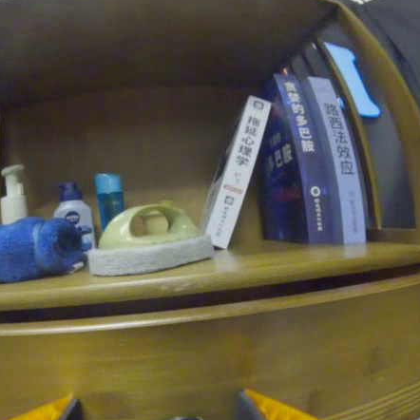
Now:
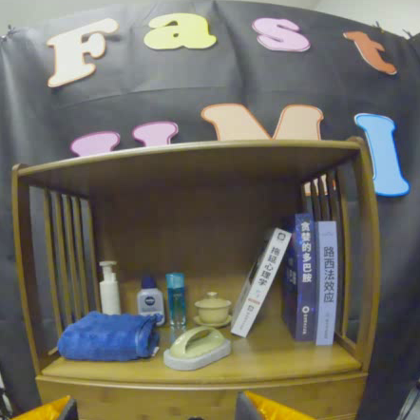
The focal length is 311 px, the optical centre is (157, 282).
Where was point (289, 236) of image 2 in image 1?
[269, 104]
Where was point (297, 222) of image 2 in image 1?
[279, 83]
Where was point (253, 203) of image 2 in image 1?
[211, 104]
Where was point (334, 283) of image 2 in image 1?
[349, 150]
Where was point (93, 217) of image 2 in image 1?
[2, 130]
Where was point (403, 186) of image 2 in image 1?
[374, 109]
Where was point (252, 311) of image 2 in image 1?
[232, 205]
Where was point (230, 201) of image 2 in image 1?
[178, 99]
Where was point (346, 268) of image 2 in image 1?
[360, 130]
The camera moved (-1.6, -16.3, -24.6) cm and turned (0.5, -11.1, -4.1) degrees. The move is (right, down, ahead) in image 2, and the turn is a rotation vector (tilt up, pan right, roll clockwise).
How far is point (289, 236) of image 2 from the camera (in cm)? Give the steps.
In image 1: (269, 104)
Lens distortion: too large to triangulate
Estimated depth ≈ 55.4 cm
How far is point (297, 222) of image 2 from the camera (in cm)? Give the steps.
In image 1: (279, 83)
Lens distortion: too large to triangulate
Estimated depth ≈ 51.5 cm
